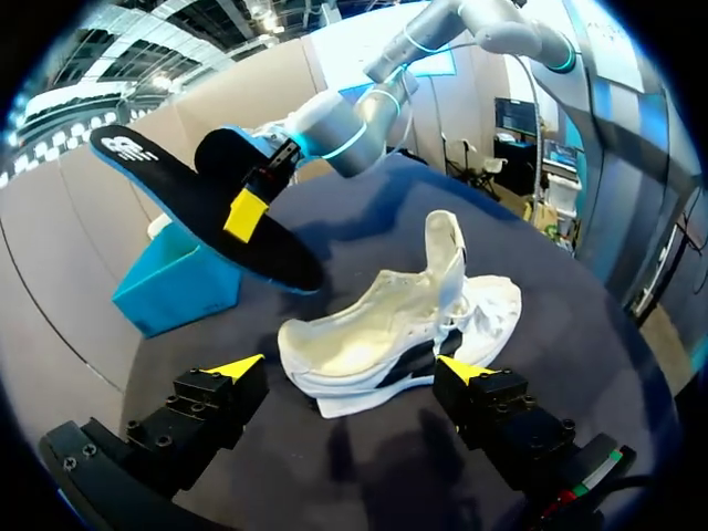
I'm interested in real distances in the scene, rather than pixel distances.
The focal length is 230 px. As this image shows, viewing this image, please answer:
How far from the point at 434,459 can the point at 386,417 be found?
2.91 inches

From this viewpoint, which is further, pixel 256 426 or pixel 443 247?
pixel 256 426

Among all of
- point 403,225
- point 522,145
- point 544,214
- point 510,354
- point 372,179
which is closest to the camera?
point 510,354

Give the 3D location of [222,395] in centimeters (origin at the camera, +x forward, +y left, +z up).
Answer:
(6.5, 4.5, -4.4)

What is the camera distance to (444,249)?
196mm

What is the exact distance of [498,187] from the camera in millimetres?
2161

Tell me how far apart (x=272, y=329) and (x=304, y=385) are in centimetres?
17.6

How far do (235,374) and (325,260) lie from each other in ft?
1.27

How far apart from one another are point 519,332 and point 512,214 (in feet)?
1.07

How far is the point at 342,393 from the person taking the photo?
202 millimetres

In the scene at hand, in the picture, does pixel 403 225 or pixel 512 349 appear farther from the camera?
pixel 403 225

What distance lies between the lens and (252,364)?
9.4 cm

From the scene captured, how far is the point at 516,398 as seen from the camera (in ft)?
0.19

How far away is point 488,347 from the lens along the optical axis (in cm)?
21.0

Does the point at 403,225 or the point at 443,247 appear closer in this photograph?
the point at 443,247

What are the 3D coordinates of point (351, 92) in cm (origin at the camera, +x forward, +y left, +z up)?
(149.5, 0.4, 145.5)

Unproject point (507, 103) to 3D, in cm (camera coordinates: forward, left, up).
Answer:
(152.7, -159.9, 172.9)

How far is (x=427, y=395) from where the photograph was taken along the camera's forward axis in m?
0.23

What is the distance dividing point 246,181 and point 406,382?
10.12 inches

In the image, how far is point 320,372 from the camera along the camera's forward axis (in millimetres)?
192

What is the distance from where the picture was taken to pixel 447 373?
0.09m

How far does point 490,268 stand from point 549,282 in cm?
11.3

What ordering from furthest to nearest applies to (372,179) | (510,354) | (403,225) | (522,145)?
(522,145)
(372,179)
(403,225)
(510,354)
